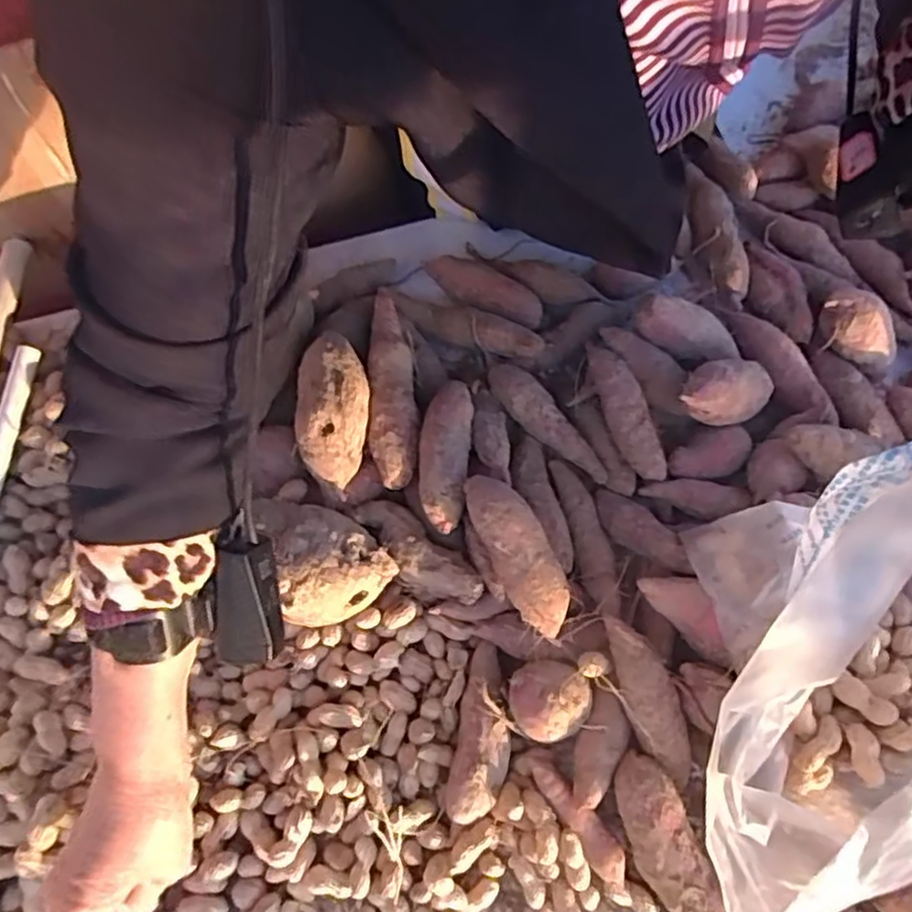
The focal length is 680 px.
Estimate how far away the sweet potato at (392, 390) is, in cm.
54.5
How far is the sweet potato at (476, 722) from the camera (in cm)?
49.4
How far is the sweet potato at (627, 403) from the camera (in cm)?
54.8
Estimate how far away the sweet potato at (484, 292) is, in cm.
60.3
